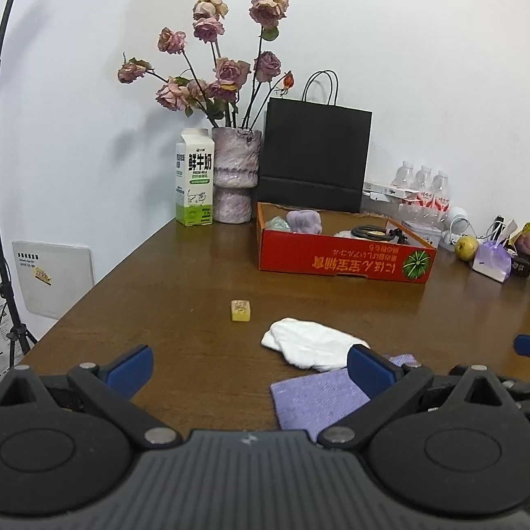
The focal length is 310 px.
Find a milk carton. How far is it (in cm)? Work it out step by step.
Location: (194, 177)
Edges: (175, 177), (213, 177)
Size in pixels = 213 - 175 = 38 px
Real size ≈ 9.0 cm
Depth = focal length * real size / size in pixels = 310 * 9.0 / 38 = 73.4 cm
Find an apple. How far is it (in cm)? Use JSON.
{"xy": [466, 248], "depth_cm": 65.6}
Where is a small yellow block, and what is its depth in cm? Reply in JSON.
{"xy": [241, 311], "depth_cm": 36.1}
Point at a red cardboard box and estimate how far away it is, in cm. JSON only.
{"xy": [342, 261], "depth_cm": 49.3}
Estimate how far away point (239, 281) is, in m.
0.462
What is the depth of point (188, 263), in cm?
50.9
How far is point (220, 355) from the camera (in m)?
0.301
